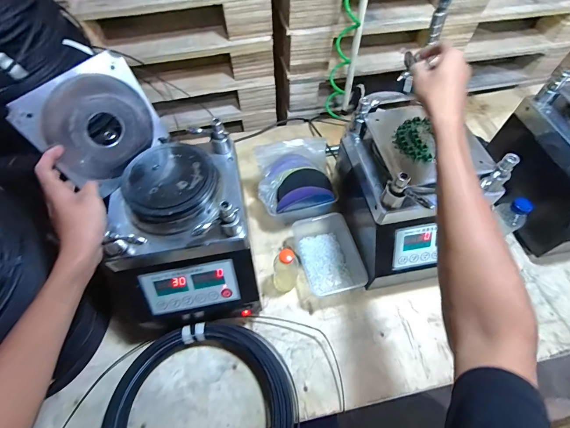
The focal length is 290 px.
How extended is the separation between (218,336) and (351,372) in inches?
10.42

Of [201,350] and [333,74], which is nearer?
[201,350]

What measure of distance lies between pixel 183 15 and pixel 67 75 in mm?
612

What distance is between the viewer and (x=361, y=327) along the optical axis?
0.605 m

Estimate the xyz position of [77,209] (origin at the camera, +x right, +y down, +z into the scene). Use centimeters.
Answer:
(-25.2, -0.5, 35.8)

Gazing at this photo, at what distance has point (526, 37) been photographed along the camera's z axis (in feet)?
3.297

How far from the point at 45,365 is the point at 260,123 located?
915mm

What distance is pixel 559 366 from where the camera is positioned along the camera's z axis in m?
1.184

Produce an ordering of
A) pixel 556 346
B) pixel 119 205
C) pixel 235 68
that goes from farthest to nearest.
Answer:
pixel 235 68, pixel 556 346, pixel 119 205

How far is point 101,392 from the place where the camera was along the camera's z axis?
0.550 metres

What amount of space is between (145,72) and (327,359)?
33.84 inches

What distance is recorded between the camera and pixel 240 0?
725 mm

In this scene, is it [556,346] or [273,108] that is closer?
[556,346]

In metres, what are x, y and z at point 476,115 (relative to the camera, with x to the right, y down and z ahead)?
(0.602, -0.308, 0.922)

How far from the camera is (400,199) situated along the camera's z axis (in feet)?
1.524

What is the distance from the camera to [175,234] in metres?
0.461

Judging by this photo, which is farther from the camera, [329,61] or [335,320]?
[329,61]

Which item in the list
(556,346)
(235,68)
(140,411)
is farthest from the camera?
(235,68)

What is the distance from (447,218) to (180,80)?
0.845m

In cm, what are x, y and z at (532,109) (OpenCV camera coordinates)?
(51.8, -21.8, 61.4)

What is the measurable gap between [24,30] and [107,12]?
27.5 cm

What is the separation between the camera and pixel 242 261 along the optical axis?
0.498m

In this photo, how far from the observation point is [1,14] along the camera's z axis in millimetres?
443
